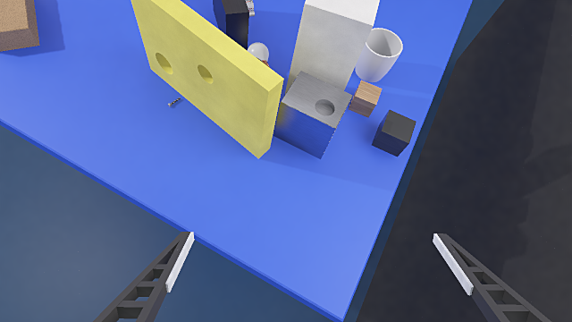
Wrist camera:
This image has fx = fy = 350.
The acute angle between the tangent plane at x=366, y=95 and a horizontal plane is 2 deg.
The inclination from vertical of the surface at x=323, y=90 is 90 deg.
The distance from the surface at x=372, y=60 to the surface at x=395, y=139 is 0.122 meters.
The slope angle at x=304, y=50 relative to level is 90 deg.
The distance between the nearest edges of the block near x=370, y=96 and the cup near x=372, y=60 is 0.027 meters.
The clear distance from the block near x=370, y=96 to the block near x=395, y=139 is 0.018 meters.
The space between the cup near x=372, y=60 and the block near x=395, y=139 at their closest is 0.071 meters.
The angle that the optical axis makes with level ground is 62 deg.
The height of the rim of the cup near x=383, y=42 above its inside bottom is 0.053 meters.
